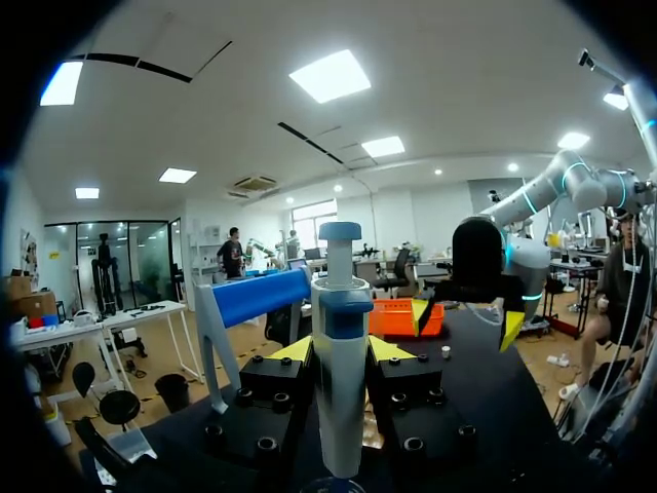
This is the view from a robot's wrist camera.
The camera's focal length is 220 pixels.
<question>Tell me how far into the scene the pipette at pixel (340,390) sits, measured from the camera.</question>
<answer>About 0.09 m.</answer>
<question>From this vantage point, how far off is the surface at (394,173)?</question>
<answer>About 4.23 m.</answer>
<question>Between the pipette at pixel (340,390) and the surface at (426,275), how far is it?</question>
<answer>About 2.02 m.</answer>
<question>Depth to the surface at (437,220), please.</question>
<answer>About 4.97 m.</answer>
